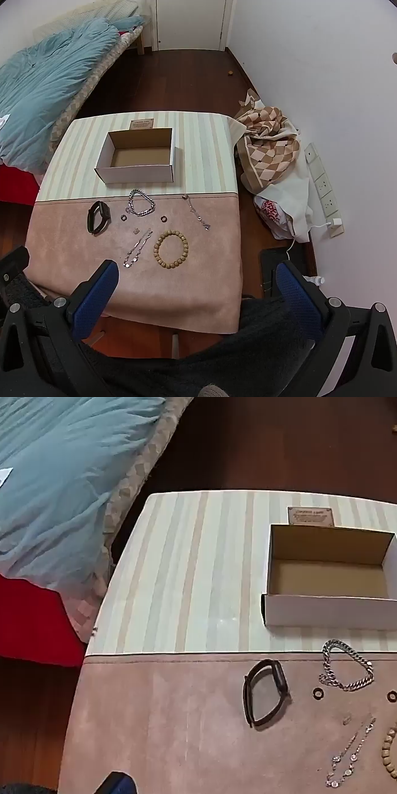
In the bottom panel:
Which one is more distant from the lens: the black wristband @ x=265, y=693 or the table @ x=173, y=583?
the table
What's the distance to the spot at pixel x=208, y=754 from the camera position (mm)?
359 mm
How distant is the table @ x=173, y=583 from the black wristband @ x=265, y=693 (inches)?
8.3 in
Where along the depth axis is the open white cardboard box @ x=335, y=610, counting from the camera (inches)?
15.4 in
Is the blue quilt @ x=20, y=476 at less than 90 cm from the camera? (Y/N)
Y
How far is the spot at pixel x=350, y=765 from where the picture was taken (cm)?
31.8 cm
